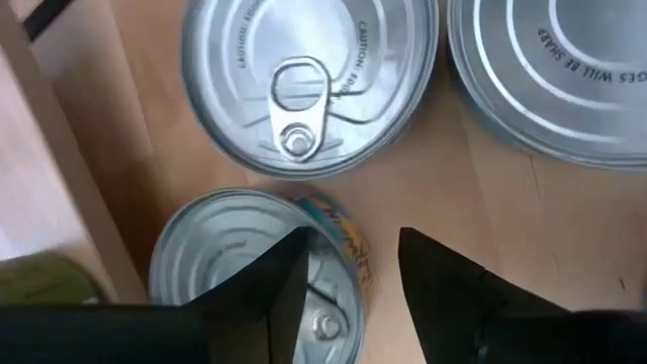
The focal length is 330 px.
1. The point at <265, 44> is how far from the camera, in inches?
4.2 inches
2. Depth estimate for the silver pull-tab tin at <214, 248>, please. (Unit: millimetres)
122 millimetres
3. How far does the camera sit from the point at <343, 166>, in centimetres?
10.3 centimetres
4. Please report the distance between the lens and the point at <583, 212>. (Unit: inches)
4.3 inches
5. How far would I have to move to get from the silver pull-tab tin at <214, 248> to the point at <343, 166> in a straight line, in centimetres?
5.9 centimetres
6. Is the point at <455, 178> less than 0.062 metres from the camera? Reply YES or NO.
NO
